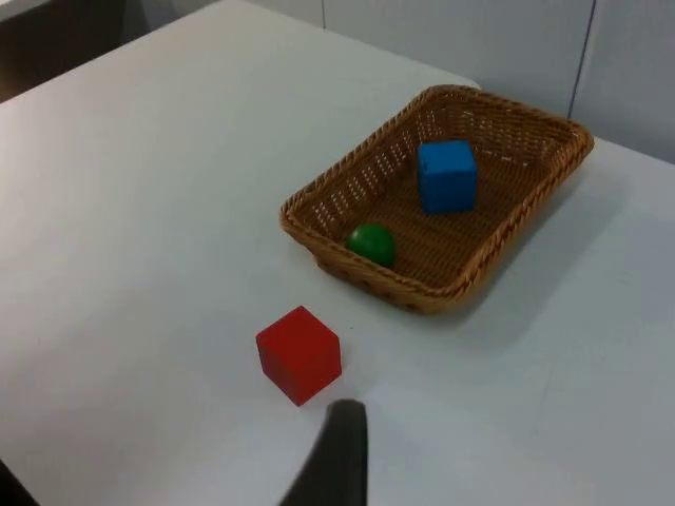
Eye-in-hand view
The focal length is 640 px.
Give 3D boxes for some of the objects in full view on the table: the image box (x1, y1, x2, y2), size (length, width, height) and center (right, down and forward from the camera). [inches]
1. red cube: [256, 307, 342, 406]; [2.0, 2.0, 1.9]; [-1.2, 3.4, 20.0] in

